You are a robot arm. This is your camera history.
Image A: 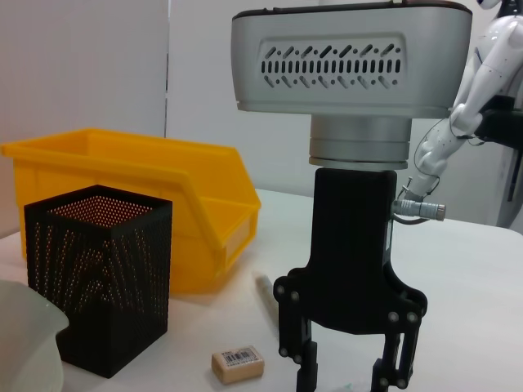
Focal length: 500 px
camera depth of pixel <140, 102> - 31 inches
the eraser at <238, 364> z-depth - 14 inches
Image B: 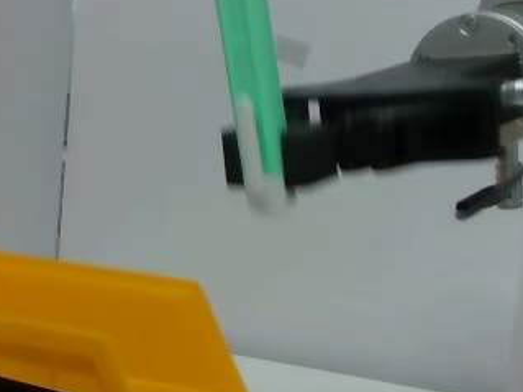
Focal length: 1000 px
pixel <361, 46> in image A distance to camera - 8 inches
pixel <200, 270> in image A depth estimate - 17 inches
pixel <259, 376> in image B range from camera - 31 inches
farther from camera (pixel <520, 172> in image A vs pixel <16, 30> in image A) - pixel <520, 172> in image A
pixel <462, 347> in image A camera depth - 16 inches
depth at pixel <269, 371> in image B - 32 inches
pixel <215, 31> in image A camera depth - 32 inches
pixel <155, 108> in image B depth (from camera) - 34 inches
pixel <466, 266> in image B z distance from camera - 32 inches
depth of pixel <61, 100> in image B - 34 inches
